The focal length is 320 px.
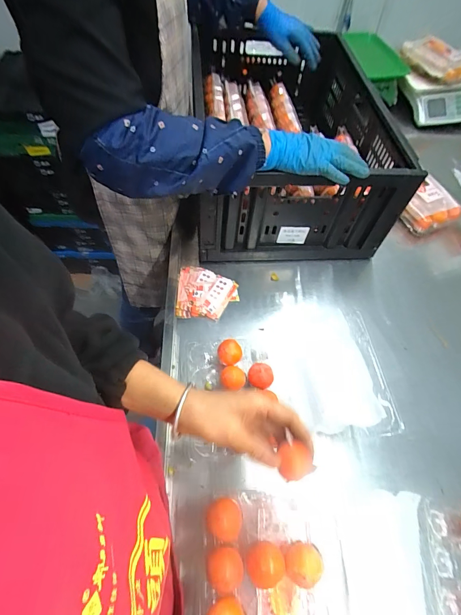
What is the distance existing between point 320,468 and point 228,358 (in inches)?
8.91

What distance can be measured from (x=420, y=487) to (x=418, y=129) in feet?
3.644

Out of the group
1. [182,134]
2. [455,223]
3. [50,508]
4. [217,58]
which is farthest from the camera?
[217,58]

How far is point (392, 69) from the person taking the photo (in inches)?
41.40

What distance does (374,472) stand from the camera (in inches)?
20.05

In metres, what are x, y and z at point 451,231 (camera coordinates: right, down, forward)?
(0.574, -0.198, 0.843)

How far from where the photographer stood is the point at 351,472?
1.674 feet

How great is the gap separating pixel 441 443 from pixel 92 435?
57.3 cm

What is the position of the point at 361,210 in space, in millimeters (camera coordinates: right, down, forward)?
(257, -191, 638)

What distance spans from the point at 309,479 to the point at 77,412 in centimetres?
41.4

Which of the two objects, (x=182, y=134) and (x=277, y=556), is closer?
(x=277, y=556)

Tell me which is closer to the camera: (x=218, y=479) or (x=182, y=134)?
(x=182, y=134)

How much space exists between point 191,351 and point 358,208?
16.72 inches

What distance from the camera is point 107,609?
0.605 feet

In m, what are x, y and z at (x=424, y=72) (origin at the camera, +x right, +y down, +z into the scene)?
(0.631, -0.766, 1.056)

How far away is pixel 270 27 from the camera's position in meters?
0.783

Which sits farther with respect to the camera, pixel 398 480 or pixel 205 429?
pixel 398 480

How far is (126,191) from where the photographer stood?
0.443 m

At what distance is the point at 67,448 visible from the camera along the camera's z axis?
0.191 m

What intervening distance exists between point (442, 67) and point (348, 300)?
35.05 inches

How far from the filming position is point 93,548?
0.601 ft

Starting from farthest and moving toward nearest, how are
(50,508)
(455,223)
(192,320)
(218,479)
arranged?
(455,223)
(192,320)
(218,479)
(50,508)

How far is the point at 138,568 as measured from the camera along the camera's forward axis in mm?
231
